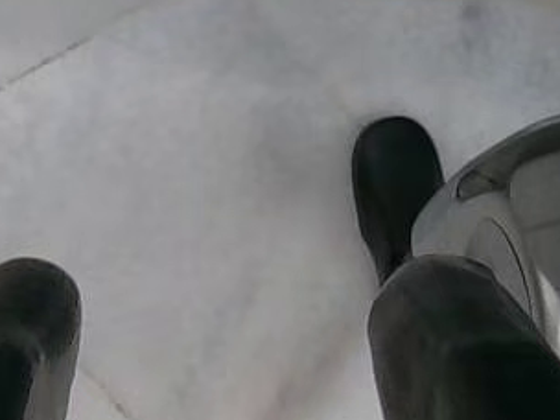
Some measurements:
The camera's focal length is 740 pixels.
> The spot at pixel (4,385) vs the spot at pixel (32,153), which is nearer the lens?
the spot at pixel (4,385)
> From where this photo was taken, how far away is the spot at pixel (485,61)?
610 mm
> Tell me if the spot at pixel (50,210) is nearer to the camera than 1000 mm. Return a boolean.
true
> Tell me the distance between the spot at pixel (63,290) and the spot at pixel (50,210).
537 mm
> What's the camera depth reading for the spot at pixel (63,290)?
96 mm
> Camera distance of the spot at pixel (225,314)?
623 mm
> What is the distance between the camera and the spot at pixel (140,35)?
596 mm
